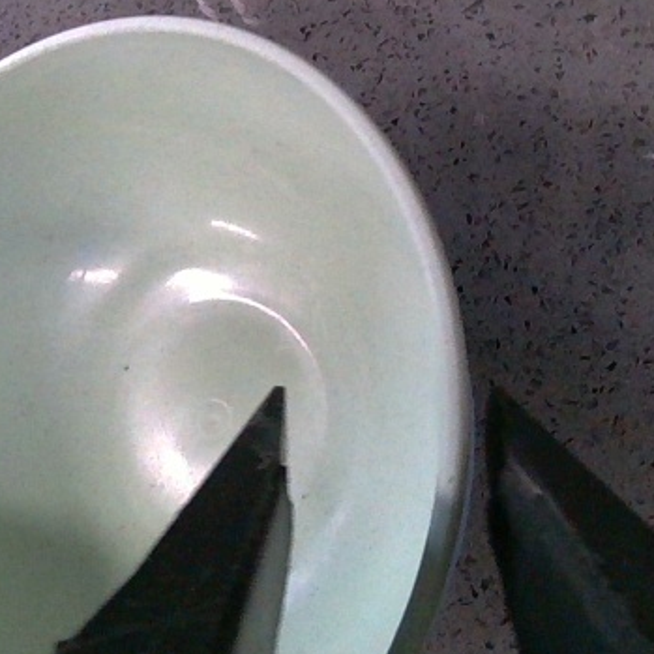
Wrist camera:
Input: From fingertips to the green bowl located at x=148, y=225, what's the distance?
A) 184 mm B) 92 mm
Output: B) 92 mm
